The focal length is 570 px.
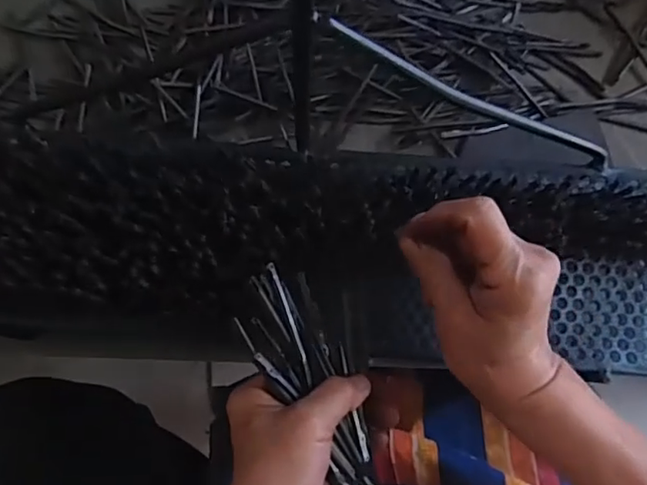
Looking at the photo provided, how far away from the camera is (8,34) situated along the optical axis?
53.7 cm

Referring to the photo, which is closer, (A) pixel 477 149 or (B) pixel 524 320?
(B) pixel 524 320

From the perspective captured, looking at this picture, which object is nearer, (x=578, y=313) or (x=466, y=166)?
(x=578, y=313)

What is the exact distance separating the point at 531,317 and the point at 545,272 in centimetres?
2.4

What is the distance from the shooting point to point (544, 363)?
32.0 cm

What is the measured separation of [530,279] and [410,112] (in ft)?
0.89

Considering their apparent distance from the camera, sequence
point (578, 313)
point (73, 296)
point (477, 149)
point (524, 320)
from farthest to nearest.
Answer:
point (477, 149) → point (578, 313) → point (73, 296) → point (524, 320)

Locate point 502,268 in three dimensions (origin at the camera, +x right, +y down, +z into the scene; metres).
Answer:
(0.089, 0.013, 0.287)

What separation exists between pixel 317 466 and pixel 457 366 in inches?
3.68

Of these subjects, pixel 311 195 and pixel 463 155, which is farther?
pixel 463 155

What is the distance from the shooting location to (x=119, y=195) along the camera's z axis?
1.249 ft

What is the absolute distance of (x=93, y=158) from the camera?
15.19 inches

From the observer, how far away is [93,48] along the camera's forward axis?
51.6 cm

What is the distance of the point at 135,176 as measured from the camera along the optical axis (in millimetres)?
387

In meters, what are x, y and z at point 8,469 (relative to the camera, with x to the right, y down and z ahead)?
(-0.251, 0.180, 0.436)

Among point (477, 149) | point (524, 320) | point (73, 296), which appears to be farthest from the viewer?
point (477, 149)

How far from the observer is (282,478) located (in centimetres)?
29.0

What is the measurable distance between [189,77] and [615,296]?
15.59 inches

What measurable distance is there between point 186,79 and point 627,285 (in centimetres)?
40.1

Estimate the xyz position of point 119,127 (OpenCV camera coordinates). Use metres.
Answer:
(-0.181, -0.101, 0.507)

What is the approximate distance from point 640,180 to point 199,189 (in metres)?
0.32

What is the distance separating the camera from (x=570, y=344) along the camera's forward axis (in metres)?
0.41

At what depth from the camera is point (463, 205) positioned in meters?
0.30
